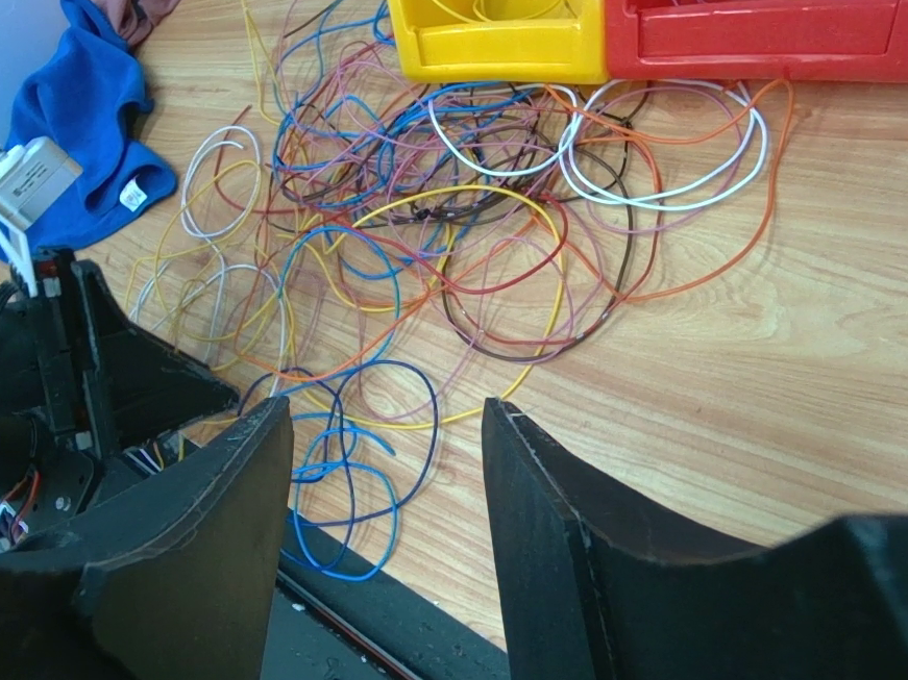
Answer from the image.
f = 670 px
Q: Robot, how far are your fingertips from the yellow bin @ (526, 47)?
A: 10 inches.
